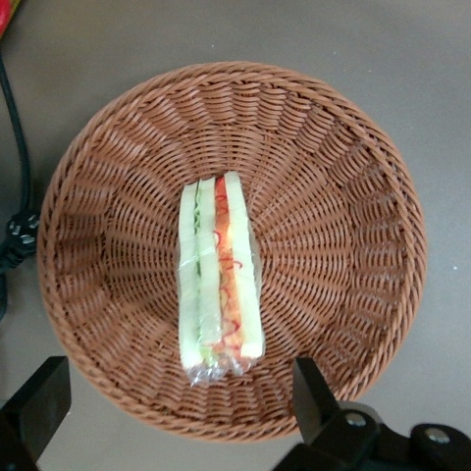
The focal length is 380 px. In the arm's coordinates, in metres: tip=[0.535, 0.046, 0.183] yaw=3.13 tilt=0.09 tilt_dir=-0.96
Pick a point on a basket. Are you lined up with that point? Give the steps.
Basket: at (338, 196)
Spot straight below the gripper: (197, 317)
Error right in the image ≈ 0.110 m
Error up in the image ≈ 0.072 m
Image right, in the arm's axes = (cos(yaw), sin(yaw)) = (cos(3.13), sin(3.13)) = (-1.000, 0.012)
Image up, in the arm's axes = (-sin(yaw), cos(yaw)) = (-0.012, -1.000)
Move = error right × image right + error up × image up = 0.110 × (-1.000, 0.012) + 0.072 × (-0.012, -1.000) = (-0.111, -0.071) m
Goal = tip + move = (0.535, 0.046) + (-0.111, -0.071) = (0.424, -0.025) m
Length of the move = √((-0.111)² + (-0.071)²) = 0.132 m
Lined up (within 0.02 m)? 0.132 ≥ 0.02, so no
